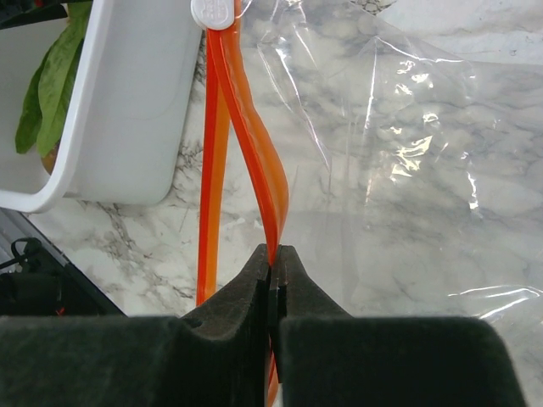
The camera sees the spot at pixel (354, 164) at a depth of 329 mm.
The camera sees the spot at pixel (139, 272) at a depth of 443 mm.
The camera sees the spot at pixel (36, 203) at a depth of 305 mm.
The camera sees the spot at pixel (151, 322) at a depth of 34 mm.
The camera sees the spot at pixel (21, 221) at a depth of 588 mm.
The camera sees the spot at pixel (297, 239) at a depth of 346 mm.
